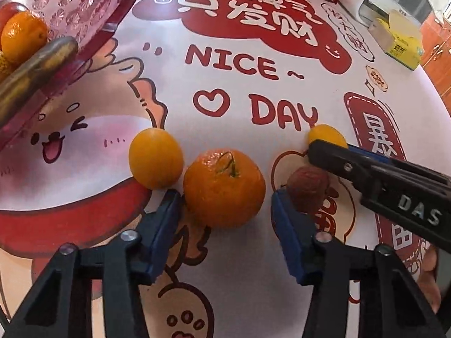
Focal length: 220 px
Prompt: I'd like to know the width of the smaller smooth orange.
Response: 3 cm.

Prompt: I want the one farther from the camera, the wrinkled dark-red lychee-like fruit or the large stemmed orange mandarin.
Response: The wrinkled dark-red lychee-like fruit.

